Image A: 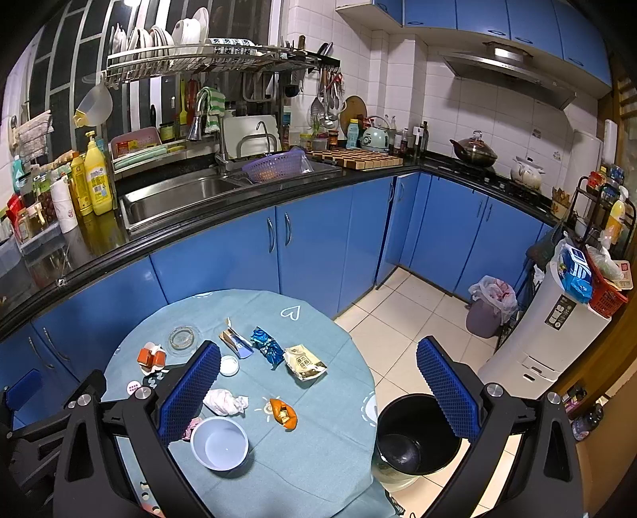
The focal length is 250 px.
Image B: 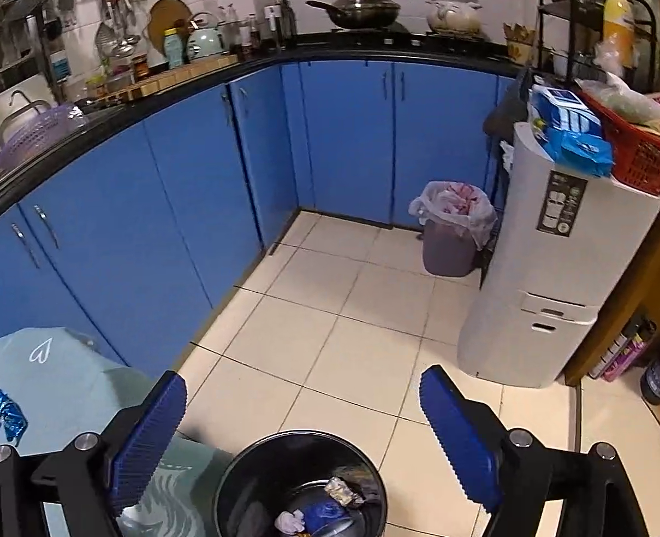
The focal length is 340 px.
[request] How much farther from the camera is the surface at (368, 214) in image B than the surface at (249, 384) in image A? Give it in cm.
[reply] 109.2
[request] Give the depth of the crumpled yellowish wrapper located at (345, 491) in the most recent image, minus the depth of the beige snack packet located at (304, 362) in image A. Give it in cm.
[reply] 8.4
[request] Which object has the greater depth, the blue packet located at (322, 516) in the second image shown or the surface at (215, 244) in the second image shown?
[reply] surface at (215, 244) in the second image shown
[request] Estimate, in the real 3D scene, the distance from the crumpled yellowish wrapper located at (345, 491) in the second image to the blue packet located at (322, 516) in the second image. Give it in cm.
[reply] 6.2
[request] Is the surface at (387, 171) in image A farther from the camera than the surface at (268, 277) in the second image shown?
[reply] No.
